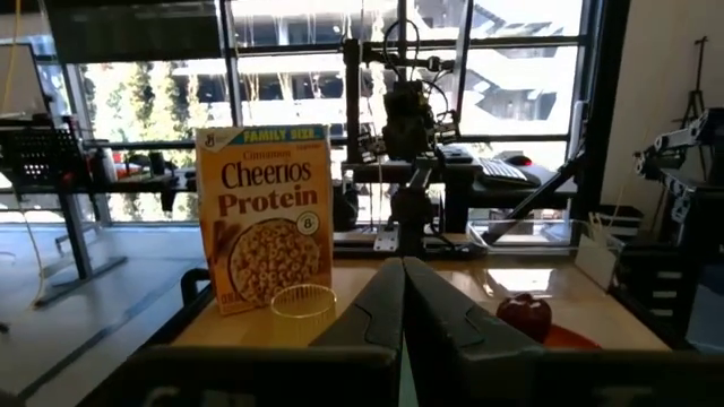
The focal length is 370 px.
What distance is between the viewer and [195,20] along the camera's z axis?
11.605ft

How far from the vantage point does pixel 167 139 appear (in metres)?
3.88

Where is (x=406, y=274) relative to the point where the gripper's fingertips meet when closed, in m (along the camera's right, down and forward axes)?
(0.000, -0.002, -0.017)

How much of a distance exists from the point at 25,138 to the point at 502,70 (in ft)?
12.09

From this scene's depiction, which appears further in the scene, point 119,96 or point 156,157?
point 119,96

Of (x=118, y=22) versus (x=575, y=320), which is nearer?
(x=575, y=320)

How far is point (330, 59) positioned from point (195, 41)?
1.36m

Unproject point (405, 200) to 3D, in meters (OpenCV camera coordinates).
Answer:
(0.086, -0.015, 0.790)

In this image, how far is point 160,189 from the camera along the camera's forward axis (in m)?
2.23

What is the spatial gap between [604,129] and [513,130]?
3151 mm

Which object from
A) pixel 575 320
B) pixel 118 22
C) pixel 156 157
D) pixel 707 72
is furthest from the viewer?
pixel 118 22

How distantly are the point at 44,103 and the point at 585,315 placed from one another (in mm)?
4416

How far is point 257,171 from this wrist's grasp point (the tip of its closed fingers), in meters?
0.52

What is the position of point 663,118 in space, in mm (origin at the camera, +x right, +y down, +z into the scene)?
(2608, -785, 3170)

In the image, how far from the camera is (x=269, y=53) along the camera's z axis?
11.878 ft

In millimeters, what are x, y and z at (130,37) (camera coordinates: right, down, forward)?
(-2348, -1700, 3622)

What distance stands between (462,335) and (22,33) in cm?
520.0

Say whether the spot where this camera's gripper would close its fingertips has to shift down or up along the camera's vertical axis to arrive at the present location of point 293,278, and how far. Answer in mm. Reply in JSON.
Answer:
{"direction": "down", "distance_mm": 108}

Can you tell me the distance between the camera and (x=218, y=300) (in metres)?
0.61

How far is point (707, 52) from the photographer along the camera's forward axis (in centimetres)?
301.2

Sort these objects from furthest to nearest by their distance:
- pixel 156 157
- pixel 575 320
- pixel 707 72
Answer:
pixel 707 72
pixel 156 157
pixel 575 320

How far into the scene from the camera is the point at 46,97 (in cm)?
342.9

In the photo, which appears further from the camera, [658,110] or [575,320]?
[658,110]

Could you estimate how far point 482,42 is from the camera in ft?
11.31

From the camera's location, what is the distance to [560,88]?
11.380 feet

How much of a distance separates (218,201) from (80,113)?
14.520 ft

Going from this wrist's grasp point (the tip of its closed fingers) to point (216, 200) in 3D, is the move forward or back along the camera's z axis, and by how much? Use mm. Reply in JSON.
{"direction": "forward", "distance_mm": 465}
